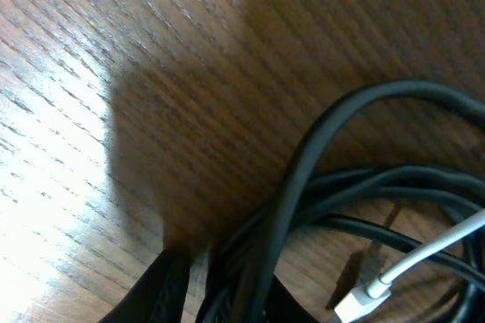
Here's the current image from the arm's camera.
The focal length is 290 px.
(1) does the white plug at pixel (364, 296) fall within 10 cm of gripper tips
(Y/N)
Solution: Y.
